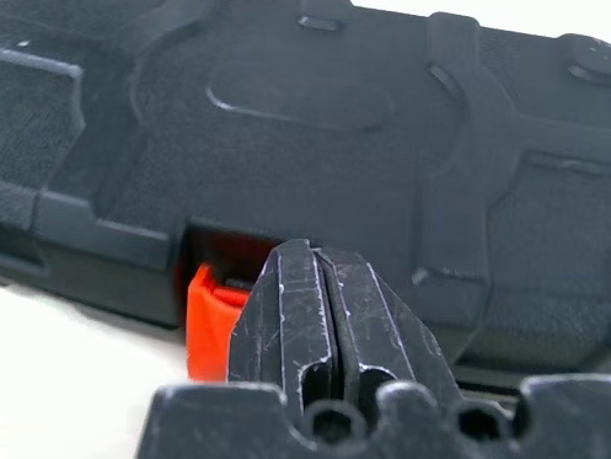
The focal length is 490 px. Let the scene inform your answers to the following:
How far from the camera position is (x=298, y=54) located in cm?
17.2

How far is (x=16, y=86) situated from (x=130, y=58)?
0.036 meters

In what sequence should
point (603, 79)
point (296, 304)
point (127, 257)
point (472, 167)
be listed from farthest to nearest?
point (603, 79) > point (472, 167) > point (127, 257) > point (296, 304)

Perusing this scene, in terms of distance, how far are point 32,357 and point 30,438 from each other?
0.026 meters

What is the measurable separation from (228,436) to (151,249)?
3.31 inches

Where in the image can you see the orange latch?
(214, 313)

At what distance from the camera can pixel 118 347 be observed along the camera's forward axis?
0.534 feet

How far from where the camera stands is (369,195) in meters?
0.137

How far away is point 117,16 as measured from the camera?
6.71 inches

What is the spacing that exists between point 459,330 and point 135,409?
103 mm

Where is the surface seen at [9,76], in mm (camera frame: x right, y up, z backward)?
(-92, 48, -148)

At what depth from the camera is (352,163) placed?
0.468ft

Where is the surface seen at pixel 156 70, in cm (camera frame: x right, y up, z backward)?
(-4.8, 5.1, -15.7)

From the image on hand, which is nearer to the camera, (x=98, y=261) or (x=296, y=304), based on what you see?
(x=296, y=304)

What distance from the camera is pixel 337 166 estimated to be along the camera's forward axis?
14.1 centimetres

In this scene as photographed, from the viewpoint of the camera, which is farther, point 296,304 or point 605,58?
point 605,58

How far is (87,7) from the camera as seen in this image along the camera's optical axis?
0.564 ft

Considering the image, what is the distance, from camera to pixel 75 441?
0.146m
